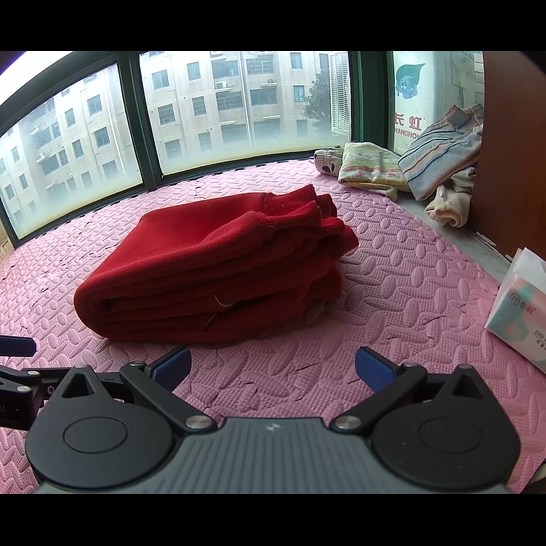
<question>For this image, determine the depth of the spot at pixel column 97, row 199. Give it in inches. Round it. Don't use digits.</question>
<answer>Twenty-three inches</answer>
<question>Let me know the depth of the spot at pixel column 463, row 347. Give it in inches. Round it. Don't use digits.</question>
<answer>Six inches</answer>
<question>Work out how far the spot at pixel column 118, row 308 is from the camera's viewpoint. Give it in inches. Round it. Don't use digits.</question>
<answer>Eight inches</answer>
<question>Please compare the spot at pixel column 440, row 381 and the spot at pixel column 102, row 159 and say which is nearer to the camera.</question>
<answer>The spot at pixel column 440, row 381</answer>
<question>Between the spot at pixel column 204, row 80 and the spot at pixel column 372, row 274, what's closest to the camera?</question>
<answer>The spot at pixel column 372, row 274</answer>
